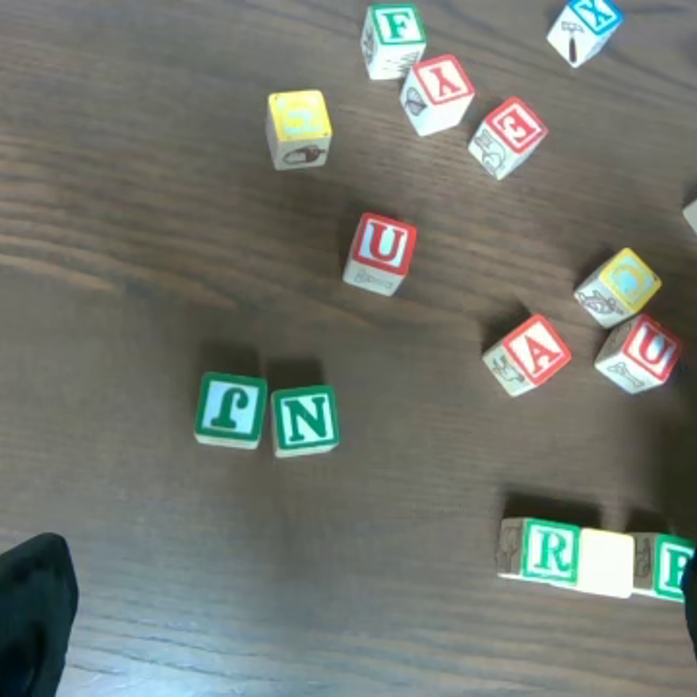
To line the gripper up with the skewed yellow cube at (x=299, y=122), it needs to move 4.1 cm left.
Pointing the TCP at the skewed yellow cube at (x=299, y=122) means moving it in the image up.
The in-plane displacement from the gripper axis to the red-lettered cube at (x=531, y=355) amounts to 8.3 cm right and 7.7 cm down.
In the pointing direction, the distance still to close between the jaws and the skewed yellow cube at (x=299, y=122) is 29.0 cm.
